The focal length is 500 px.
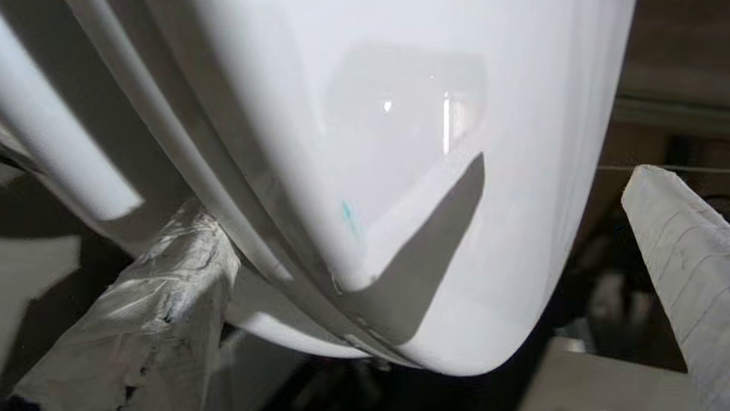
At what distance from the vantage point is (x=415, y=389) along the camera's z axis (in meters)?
0.46

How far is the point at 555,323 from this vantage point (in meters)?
0.44

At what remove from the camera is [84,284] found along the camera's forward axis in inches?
21.73

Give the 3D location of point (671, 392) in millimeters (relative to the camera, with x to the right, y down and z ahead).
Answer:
(230, 141, 359)

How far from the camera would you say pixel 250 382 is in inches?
16.07

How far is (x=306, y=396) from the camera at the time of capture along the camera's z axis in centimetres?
46.6

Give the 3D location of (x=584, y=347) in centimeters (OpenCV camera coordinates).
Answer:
(19.9, 12.9, 43.9)

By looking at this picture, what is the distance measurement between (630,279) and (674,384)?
191 mm

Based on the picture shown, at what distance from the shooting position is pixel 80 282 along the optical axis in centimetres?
54.9

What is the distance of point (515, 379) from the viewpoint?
0.40 m

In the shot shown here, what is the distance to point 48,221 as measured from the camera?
517mm

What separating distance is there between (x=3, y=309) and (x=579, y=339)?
54.1cm

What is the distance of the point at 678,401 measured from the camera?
1.147 ft

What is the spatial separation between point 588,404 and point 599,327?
13.2 centimetres

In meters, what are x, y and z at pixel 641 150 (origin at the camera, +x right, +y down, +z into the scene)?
(0.730, -0.147, 1.281)
